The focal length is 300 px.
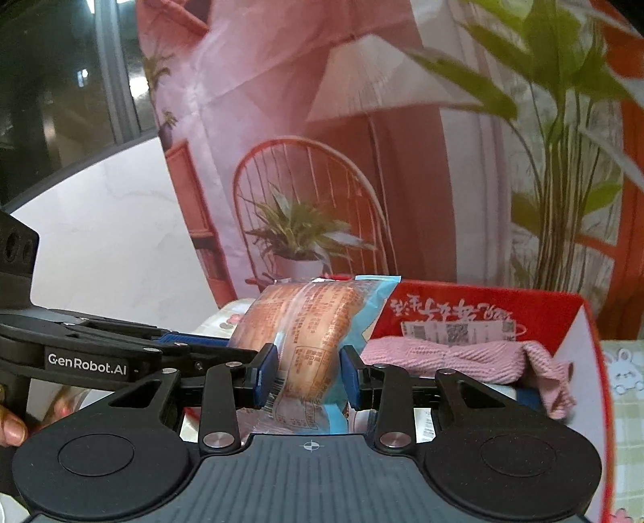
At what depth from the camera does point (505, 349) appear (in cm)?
23.5

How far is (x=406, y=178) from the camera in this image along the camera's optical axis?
0.42 metres

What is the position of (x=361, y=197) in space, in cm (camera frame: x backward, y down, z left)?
(-47.5, -13.7, -8.6)

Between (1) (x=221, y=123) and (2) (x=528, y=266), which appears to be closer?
(2) (x=528, y=266)

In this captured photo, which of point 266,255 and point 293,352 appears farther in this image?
point 266,255

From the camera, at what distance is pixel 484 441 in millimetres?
51

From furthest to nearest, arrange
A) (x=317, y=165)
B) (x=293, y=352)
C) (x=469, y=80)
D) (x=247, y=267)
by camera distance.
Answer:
(x=247, y=267) > (x=317, y=165) > (x=469, y=80) > (x=293, y=352)

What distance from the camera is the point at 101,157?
34.25 inches

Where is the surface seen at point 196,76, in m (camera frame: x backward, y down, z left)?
(-0.579, -0.507, 0.278)

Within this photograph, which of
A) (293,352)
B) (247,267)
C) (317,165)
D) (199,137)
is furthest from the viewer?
(247,267)

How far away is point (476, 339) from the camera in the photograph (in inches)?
10.68

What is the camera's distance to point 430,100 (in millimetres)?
332

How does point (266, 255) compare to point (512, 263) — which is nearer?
point (512, 263)

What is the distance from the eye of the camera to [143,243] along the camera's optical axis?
1.00 metres

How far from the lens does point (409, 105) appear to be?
351 mm

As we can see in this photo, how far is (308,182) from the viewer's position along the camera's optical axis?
20.49 inches

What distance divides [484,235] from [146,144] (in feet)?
3.60

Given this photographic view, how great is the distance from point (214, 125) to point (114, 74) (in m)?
0.82

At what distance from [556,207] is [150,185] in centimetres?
116.6

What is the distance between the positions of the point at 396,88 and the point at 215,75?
434 millimetres

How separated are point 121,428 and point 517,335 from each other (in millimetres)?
313

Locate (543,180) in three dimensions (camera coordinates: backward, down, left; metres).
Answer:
(-0.301, -0.138, -0.323)

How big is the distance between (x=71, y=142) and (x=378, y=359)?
1.35 meters
